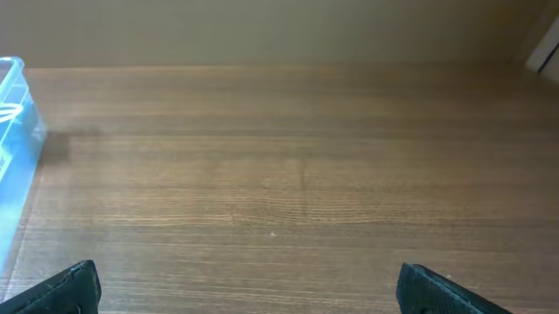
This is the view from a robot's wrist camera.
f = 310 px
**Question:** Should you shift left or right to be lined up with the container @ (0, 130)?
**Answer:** Left.

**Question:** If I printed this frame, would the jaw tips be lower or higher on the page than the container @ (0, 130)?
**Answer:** Lower.

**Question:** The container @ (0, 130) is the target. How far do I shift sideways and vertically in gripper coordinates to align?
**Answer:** Left 28.2 centimeters, down 3.6 centimeters.

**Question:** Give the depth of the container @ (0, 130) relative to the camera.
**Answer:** Approx. 33.8 centimeters.

